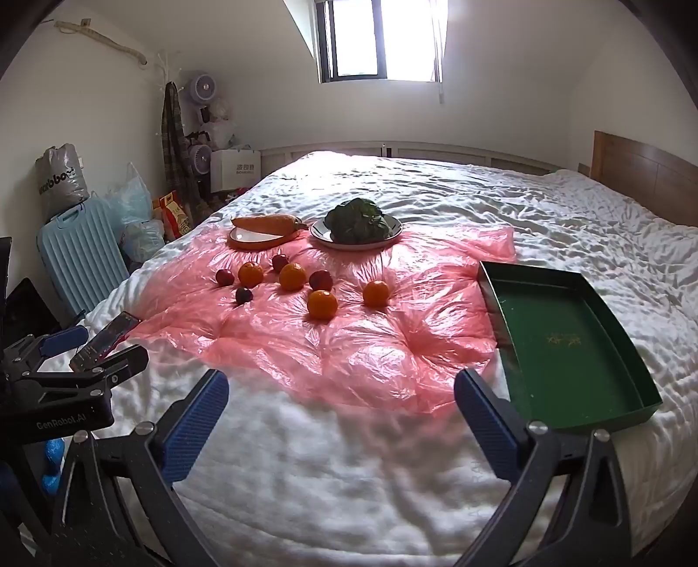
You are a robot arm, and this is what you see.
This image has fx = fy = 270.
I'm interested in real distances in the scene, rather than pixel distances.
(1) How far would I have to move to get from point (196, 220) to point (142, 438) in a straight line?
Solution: about 2061 mm
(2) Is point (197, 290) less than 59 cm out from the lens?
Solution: yes
